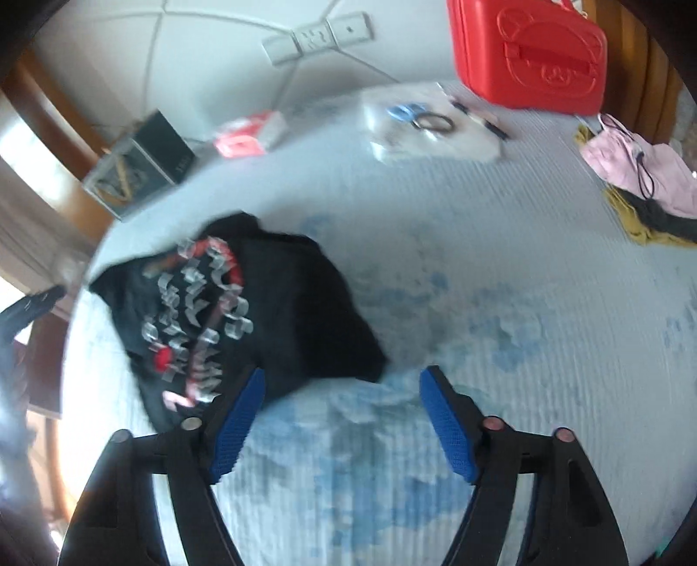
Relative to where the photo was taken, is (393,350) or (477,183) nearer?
(393,350)

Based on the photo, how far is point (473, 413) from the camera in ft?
0.251

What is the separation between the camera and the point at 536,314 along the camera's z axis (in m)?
0.192

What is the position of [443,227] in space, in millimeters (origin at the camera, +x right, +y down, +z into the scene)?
(100, -70, 254)

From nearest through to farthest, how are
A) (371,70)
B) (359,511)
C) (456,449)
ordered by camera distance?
(456,449) → (359,511) → (371,70)

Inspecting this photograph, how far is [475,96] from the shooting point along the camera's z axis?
34.9 cm

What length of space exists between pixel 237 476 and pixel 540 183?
18.37 inches

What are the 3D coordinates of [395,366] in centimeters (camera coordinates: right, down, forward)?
(4.1, 5.7, 21.1)

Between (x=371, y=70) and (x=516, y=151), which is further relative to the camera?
(x=371, y=70)

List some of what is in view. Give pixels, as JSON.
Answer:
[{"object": "red case", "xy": [527, 52]}]

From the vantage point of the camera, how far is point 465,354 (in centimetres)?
19.8

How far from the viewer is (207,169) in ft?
1.545

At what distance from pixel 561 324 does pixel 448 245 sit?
0.134 metres

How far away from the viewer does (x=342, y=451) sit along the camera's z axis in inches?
7.59

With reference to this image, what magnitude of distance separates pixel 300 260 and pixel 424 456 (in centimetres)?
18.6

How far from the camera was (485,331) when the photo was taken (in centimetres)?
20.1

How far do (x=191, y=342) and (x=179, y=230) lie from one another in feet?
0.838

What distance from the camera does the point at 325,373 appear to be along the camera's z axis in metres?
0.200
